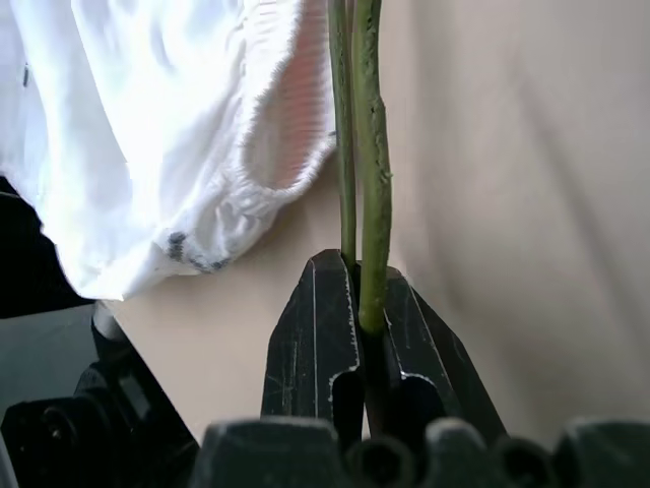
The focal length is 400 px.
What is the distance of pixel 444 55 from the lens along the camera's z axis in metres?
0.117

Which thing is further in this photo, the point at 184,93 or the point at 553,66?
the point at 184,93

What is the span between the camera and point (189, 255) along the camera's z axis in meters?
0.150

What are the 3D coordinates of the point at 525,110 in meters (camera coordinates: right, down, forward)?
(0.055, -0.035, 0.106)

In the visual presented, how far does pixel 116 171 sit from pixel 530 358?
0.194 m

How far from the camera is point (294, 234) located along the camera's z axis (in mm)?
146

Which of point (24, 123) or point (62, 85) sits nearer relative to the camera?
point (62, 85)

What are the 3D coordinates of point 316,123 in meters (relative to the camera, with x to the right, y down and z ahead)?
(-0.001, -0.040, 0.134)

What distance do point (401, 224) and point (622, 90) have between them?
0.064 meters

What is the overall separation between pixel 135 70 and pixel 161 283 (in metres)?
0.101

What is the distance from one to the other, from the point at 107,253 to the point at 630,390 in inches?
8.25

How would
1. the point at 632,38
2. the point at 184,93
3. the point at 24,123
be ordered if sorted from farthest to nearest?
the point at 24,123
the point at 184,93
the point at 632,38

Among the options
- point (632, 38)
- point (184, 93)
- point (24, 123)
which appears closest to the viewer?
point (632, 38)

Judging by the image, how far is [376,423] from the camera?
0.064 metres

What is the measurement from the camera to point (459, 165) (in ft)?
0.382

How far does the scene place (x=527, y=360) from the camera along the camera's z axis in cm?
10.9

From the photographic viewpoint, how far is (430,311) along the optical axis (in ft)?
0.227

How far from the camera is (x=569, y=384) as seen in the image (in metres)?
0.104

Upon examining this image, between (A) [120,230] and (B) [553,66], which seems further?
(A) [120,230]

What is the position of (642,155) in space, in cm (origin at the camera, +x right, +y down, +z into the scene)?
(7.6, -2.1, 9.3)

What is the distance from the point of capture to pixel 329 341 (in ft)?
0.203

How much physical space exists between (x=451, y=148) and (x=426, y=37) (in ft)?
0.116

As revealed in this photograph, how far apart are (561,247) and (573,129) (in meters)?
0.030
